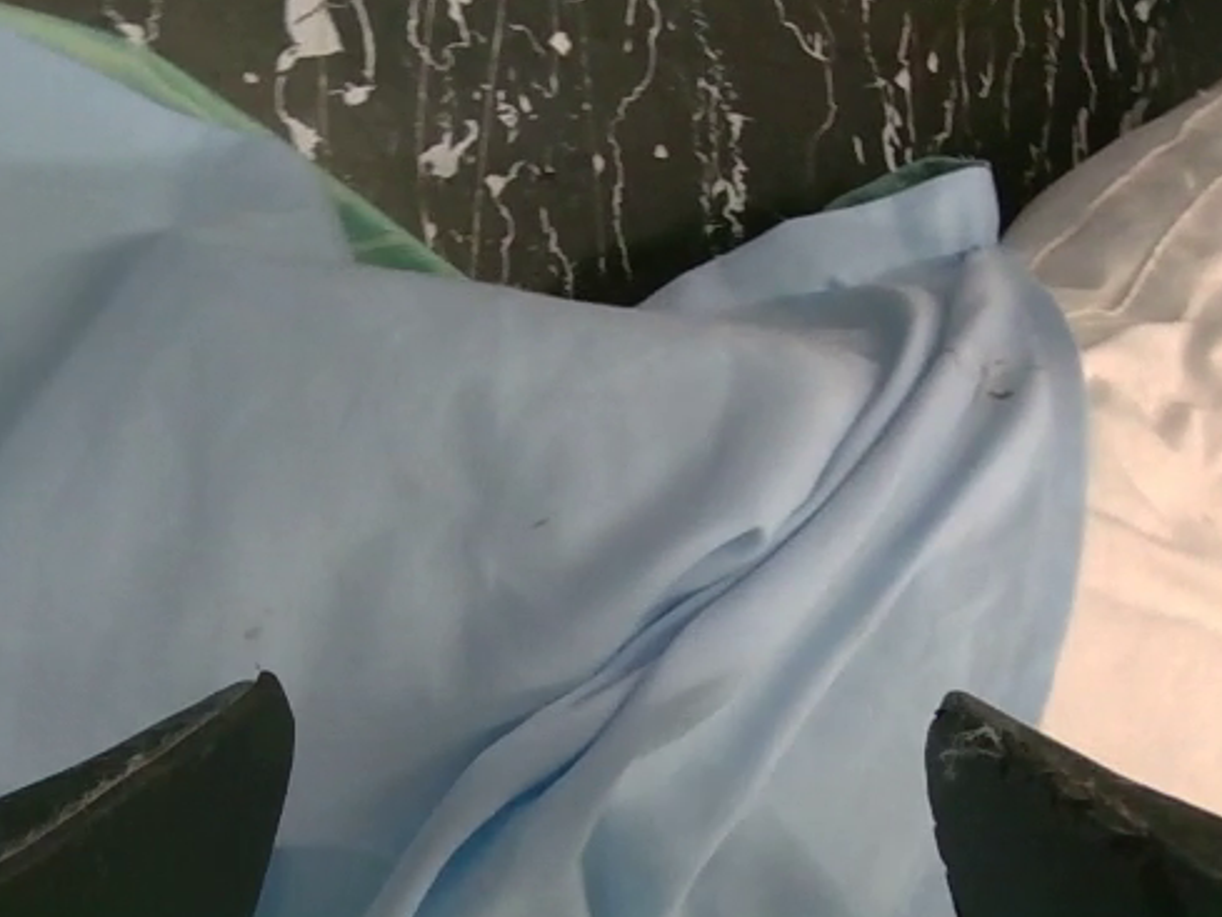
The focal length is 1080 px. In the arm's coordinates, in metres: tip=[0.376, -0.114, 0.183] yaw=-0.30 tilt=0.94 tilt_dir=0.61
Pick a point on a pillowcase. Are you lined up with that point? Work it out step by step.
Pillowcase: at (401, 528)
Spot straight below the gripper: (328, 593)
Error right in the picture ≈ 0.015 m
Error up in the picture ≈ 0.012 m
Picture right, in the arm's axes = (cos(yaw), sin(yaw)) = (cos(-0.30), sin(-0.30)) = (0.955, -0.296)
Picture up, in the arm's axes = (-sin(yaw), cos(yaw)) = (0.296, 0.955)
Move = error right × picture right + error up × picture up = 0.015 × (0.955, -0.296) + 0.012 × (0.296, 0.955) = (0.018, 0.007) m
Target = tip + move = (0.376, -0.114) + (0.018, 0.007) = (0.394, -0.107) m
Distance to move = √(0.018² + 0.007²) = 0.019 m
Lined up (within 0.02 m)? 0.019 < 0.02, so yes
